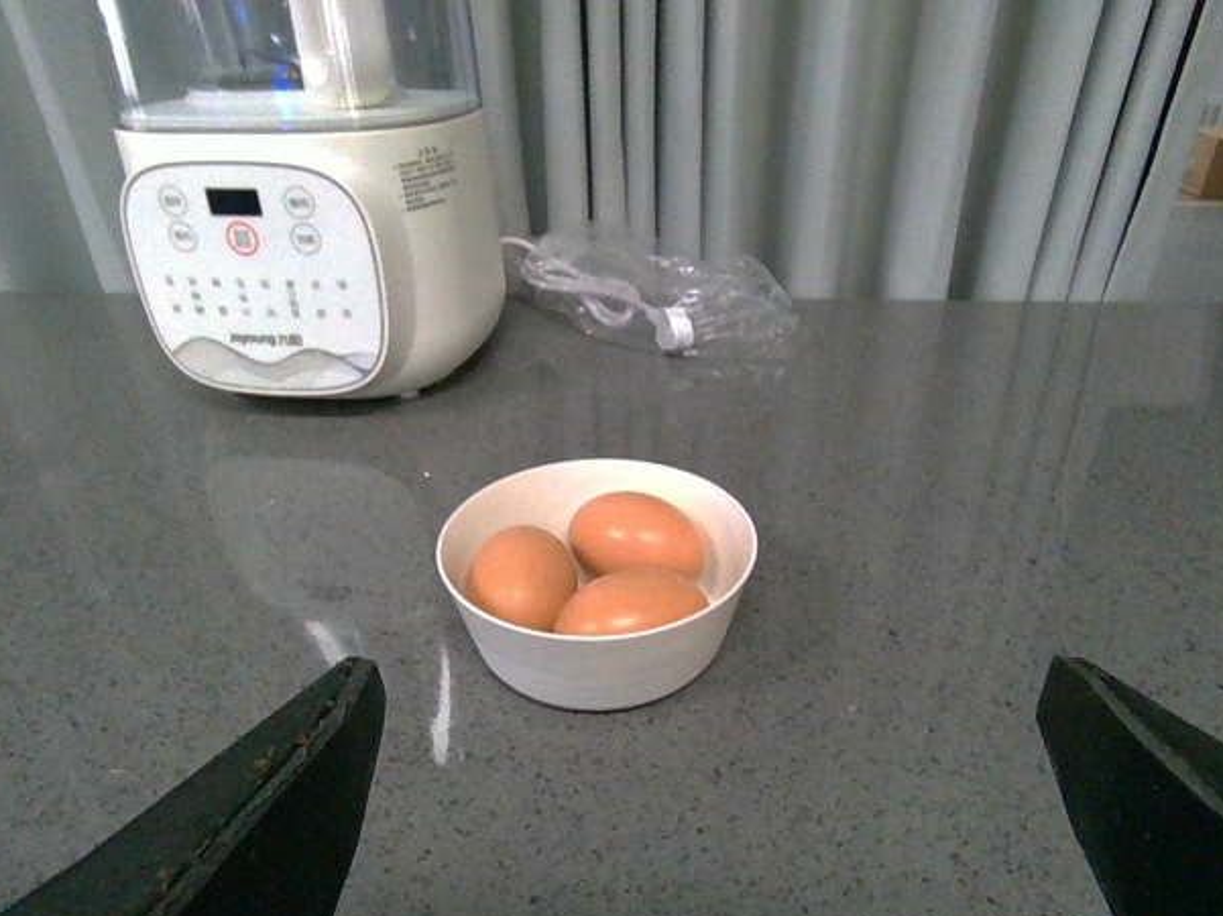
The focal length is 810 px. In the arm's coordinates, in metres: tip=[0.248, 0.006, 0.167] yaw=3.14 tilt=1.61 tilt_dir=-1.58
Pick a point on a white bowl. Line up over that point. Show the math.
White bowl: pixel (558, 670)
Spot straight below the gripper: below the image
Offset right in the image ≈ -0.034 m
Offset up in the image ≈ 0.131 m
Image right, in the arm's axes = (cos(yaw), sin(yaw)) = (cos(3.14), sin(3.14)) = (-1.000, 0.002)
Image up, in the arm's axes = (-sin(yaw), cos(yaw)) = (-0.002, -1.000)
Move = offset right × image right + offset up × image up = -0.034 × (-1.000, 0.002) + 0.131 × (-0.002, -1.000) = (0.034, -0.131) m
Target = tip + move = (0.248, 0.006) + (0.034, -0.131) = (0.282, -0.125) m
Length of the move = √(0.034² + (-0.131)²) = 0.135 m
Lined up before the move (within 0.02 m)? 0.135 ≥ 0.02, so no
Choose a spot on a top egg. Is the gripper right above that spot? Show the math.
Top egg: pixel (621, 530)
Spot straight below the gripper: below the image
Offset right in the image ≈ -0.014 m
Offset up in the image ≈ 0.202 m
Image right, in the arm's axes = (cos(yaw), sin(yaw)) = (cos(3.14), sin(3.14)) = (-1.000, 0.002)
Image up, in the arm's axes = (-sin(yaw), cos(yaw)) = (-0.002, -1.000)
Move = offset right × image right + offset up × image up = -0.014 × (-1.000, 0.002) + 0.202 × (-0.002, -1.000) = (0.014, -0.202) m
Target = tip + move = (0.248, 0.006) + (0.014, -0.202) = (0.262, -0.196) m
Length of the move = √(0.014² + (-0.202)²) = 0.202 m
Lined up (within 0.02 m)? 0.202 ≥ 0.02, so no
